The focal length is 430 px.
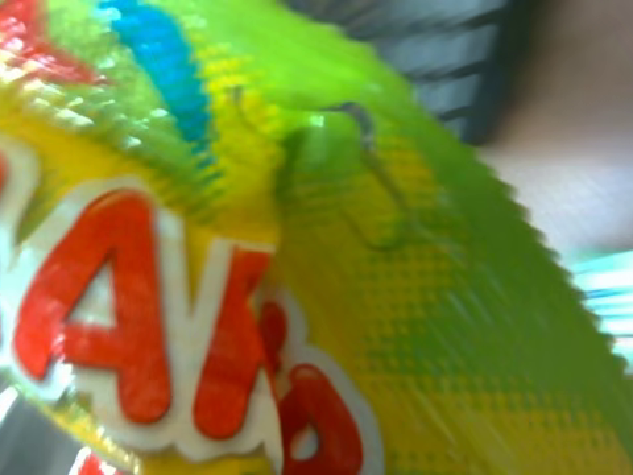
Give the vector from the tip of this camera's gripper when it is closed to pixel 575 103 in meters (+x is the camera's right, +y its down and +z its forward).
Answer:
(0.182, -0.124, 0.209)

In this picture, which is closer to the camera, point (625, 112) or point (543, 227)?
point (625, 112)

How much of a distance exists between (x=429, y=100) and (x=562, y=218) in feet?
0.44

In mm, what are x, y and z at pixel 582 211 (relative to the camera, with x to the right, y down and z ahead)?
(178, -17, 307)

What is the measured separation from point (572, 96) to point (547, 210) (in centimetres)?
8.1

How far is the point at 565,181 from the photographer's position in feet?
1.04

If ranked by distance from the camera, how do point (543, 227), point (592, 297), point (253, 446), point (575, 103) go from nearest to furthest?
point (253, 446) → point (592, 297) → point (575, 103) → point (543, 227)

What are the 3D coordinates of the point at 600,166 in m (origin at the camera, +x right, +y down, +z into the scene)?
(0.179, -0.045, 0.290)

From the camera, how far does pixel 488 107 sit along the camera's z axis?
38.5cm

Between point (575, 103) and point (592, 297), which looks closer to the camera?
point (592, 297)

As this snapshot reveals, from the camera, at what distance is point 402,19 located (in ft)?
1.02

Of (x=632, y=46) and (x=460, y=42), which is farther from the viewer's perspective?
(x=460, y=42)

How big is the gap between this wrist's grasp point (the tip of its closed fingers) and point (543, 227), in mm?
307

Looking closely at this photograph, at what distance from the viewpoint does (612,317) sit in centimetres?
24.1

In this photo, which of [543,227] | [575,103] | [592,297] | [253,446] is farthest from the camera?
[543,227]

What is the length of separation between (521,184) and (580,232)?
2.51 inches

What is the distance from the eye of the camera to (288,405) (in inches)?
2.53

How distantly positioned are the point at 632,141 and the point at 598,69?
2.07 inches

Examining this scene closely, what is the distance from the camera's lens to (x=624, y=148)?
0.28 meters

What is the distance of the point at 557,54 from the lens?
31.3 cm

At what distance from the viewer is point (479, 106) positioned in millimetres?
392

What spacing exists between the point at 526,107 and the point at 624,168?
0.09 meters

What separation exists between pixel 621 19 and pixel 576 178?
0.10m

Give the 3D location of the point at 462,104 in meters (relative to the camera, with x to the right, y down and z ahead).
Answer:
(0.124, -0.114, 0.382)

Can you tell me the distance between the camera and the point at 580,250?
31.1cm

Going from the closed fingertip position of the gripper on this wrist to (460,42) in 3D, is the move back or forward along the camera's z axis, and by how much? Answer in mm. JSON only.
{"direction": "forward", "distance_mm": 249}
